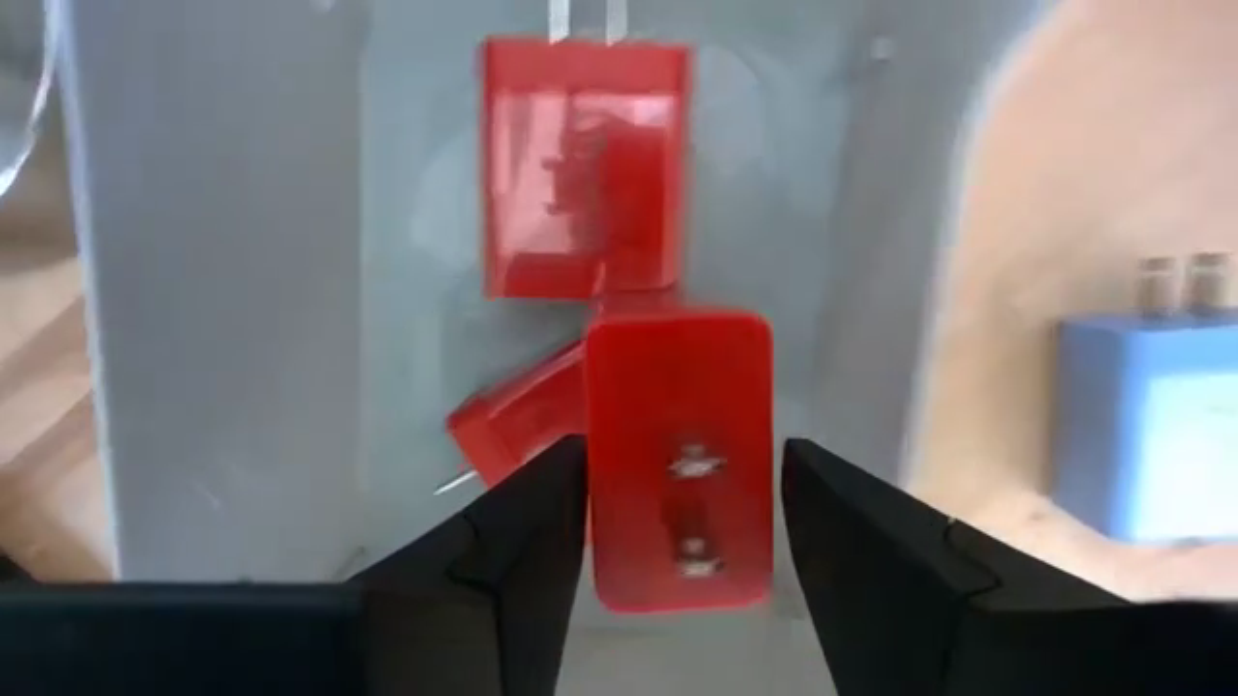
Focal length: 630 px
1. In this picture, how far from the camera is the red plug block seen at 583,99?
~0.130 m
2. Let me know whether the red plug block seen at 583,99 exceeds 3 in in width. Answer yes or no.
No
